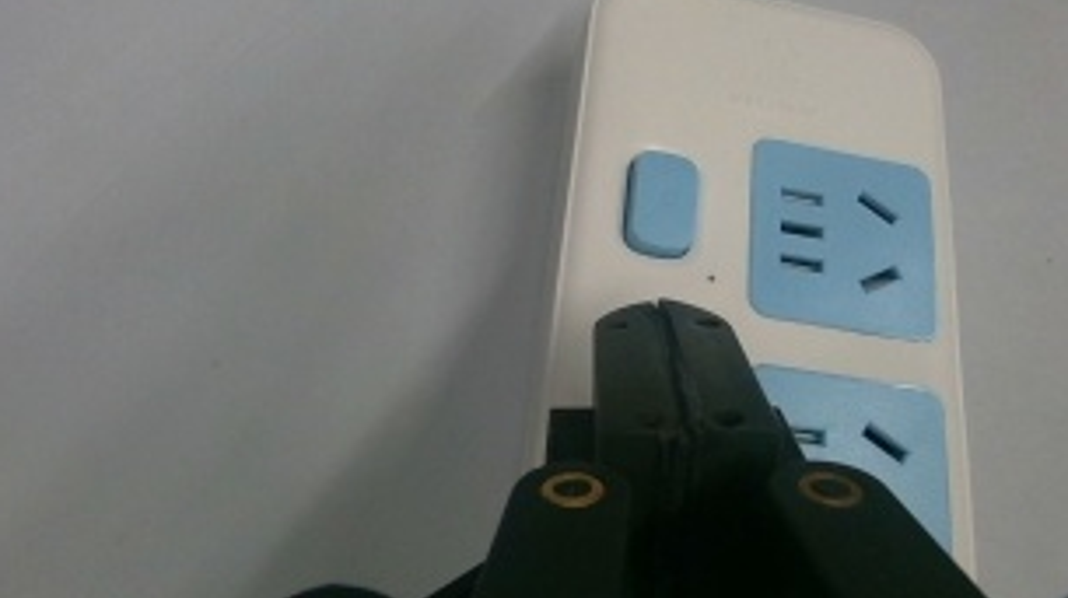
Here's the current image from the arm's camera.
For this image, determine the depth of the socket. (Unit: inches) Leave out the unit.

5

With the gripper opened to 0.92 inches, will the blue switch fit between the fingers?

Yep

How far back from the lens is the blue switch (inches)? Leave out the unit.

5

